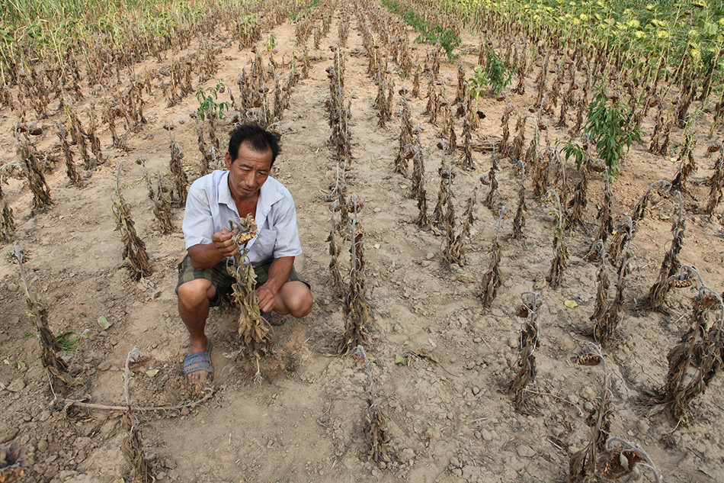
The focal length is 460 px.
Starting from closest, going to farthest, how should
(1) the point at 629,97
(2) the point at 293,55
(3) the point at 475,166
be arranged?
(3) the point at 475,166
(1) the point at 629,97
(2) the point at 293,55

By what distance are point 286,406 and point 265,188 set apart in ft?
4.11

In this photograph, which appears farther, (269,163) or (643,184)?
(643,184)

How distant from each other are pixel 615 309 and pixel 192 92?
7216 mm

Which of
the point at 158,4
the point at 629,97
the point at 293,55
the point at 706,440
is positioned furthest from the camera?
the point at 158,4

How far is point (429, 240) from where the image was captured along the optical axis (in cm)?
414

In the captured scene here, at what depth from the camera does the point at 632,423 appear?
8.20 ft

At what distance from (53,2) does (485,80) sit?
9.01m

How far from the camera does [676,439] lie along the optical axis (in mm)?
2396

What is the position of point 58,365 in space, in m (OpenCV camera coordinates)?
(-1.72, 0.70, 2.63)

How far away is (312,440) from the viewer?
2.43m

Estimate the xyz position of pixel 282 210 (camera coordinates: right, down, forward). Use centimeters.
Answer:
(-48, -18, 279)

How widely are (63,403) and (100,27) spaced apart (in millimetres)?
9803

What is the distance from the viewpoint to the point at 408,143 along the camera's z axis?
205 inches

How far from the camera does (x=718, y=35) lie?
21.6ft

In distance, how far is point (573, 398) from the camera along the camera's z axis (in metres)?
2.66

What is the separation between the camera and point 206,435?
2436 millimetres

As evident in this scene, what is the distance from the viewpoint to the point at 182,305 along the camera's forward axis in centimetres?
263

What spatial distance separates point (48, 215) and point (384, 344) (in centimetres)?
355

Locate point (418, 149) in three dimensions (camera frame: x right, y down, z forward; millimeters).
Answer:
(543, -882, 4430)

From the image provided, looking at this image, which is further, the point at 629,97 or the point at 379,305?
the point at 629,97

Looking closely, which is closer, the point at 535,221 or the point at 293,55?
the point at 535,221

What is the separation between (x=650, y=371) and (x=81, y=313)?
3737 mm
